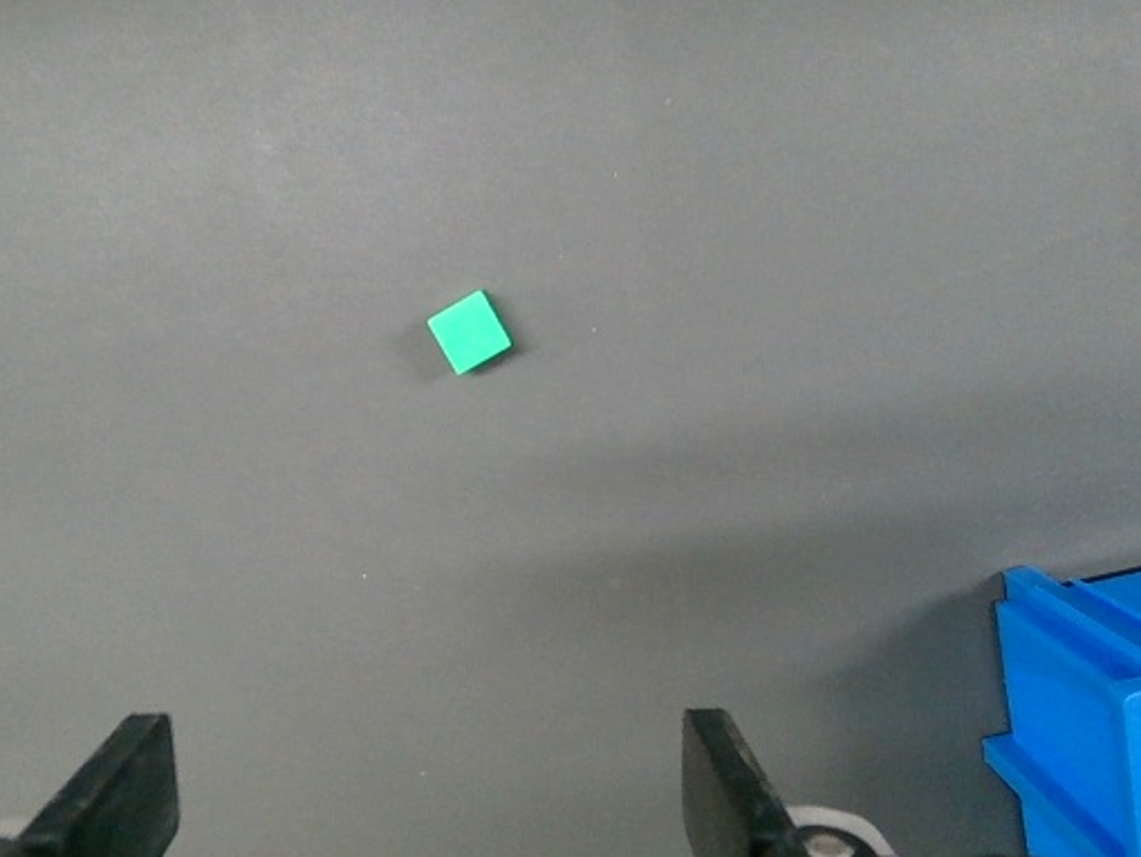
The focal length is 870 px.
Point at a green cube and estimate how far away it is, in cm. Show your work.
Location: (471, 335)
Opposite edges: (441, 349), (498, 316)
Apparent span = √((498 - 441)² + (349 - 316)²) = 66 px
Real span ≈ 3.8 cm
Depth = focal length × real span / apparent span = 870 × 3.8 / 66 = 50.1 cm
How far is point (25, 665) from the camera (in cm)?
56.8
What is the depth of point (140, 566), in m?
0.554
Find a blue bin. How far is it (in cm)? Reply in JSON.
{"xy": [1095, 757], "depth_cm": 46.0}
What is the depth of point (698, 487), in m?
0.540
